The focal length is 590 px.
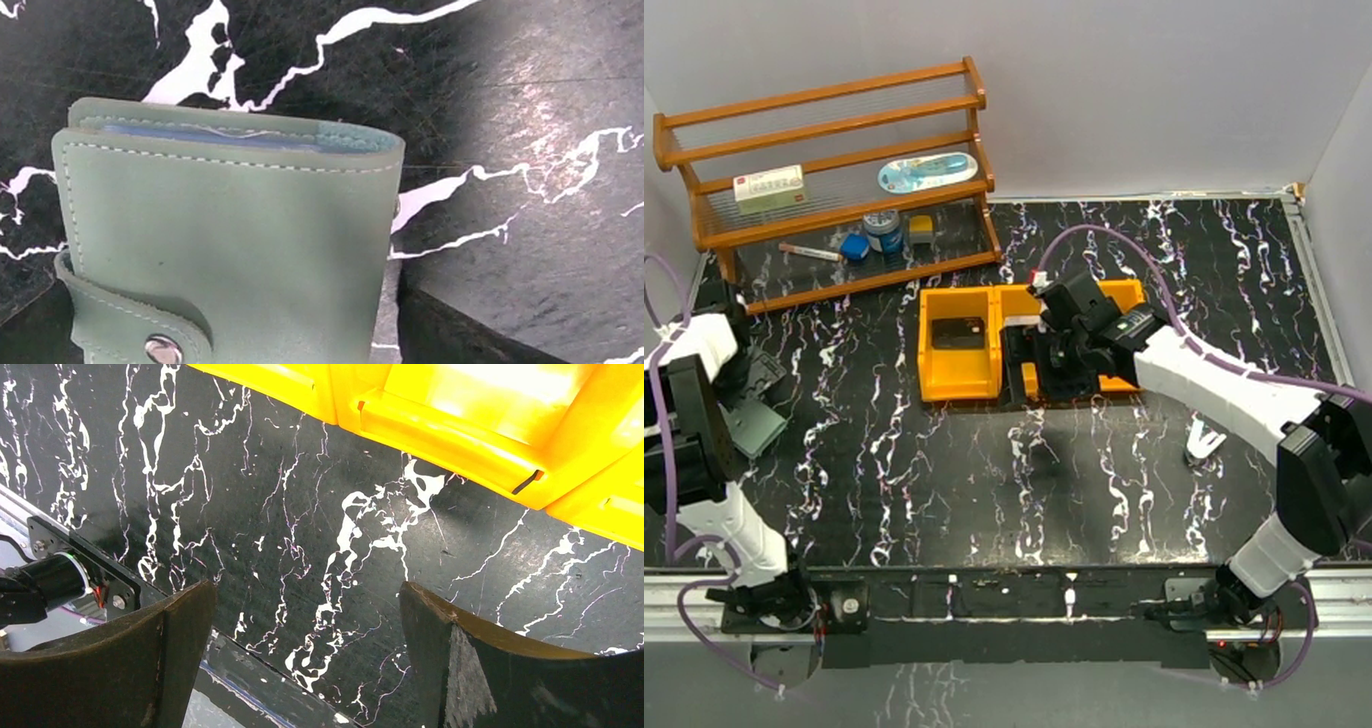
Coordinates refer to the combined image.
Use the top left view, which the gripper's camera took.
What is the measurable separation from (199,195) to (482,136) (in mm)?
63

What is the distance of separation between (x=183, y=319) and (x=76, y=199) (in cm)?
3.6

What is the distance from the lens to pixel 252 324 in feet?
0.425

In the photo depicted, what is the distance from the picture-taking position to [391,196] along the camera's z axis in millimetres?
120

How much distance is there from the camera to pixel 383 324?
6.20 inches

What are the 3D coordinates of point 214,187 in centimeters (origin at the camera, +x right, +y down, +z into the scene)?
(-2.2, 0.1, 11.6)

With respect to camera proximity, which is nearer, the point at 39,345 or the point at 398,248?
the point at 39,345

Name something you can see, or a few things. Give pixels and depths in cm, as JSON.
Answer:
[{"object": "table", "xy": [624, 102], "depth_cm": 13.2}, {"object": "credit cards", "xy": [218, 136], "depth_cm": 12.1}, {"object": "card holder", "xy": [239, 239], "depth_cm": 12.1}]

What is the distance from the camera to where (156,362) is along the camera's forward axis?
0.134 meters

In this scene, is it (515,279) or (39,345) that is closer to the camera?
(39,345)

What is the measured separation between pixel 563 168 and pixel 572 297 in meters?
0.035

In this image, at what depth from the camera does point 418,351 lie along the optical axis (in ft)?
0.437

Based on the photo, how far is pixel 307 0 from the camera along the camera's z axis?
12.4 cm

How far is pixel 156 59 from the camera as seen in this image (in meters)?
0.130

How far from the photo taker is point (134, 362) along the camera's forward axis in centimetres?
13.6

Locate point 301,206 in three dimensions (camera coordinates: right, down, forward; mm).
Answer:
(-4, 5, 117)

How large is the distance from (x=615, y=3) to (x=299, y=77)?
0.205ft
